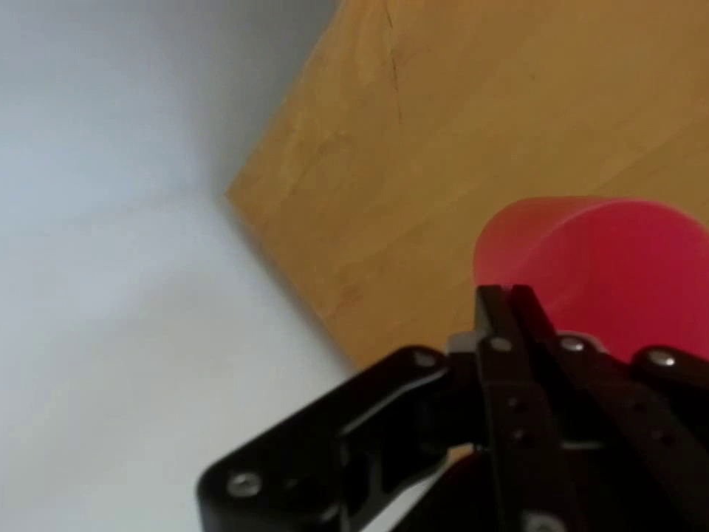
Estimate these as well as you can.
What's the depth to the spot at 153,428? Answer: 22.9in, roughly.
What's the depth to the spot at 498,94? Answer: 17.0in, roughly.
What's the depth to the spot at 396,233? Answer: 22.1in, roughly.
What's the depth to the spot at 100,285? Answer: 25.0in, roughly.
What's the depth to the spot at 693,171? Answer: 14.3in, roughly.
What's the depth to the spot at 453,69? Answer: 17.6in, roughly.
